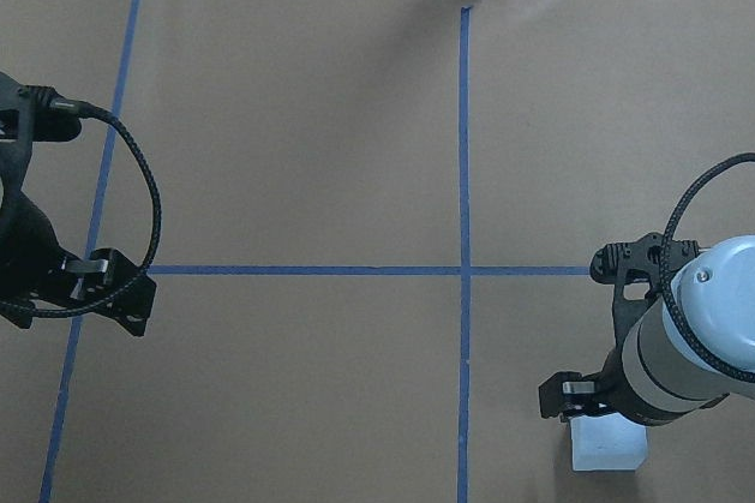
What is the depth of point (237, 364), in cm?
85.8
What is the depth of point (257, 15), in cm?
102.1
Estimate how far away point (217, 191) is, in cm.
93.2
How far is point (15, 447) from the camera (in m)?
0.82
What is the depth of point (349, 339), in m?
0.87
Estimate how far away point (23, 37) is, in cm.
99.8
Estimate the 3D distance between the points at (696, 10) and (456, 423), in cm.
60.3
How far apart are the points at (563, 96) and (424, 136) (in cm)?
17.0
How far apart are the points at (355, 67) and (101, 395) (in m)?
0.47
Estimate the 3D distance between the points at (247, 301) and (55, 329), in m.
0.20
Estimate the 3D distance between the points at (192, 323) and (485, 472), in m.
0.34
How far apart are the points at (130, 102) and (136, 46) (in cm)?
7.7
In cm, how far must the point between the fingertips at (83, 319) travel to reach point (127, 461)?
21.3
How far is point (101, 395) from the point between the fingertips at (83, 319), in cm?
21.5
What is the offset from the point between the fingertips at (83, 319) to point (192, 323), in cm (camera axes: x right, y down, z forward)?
0.9, -1.0, 21.9
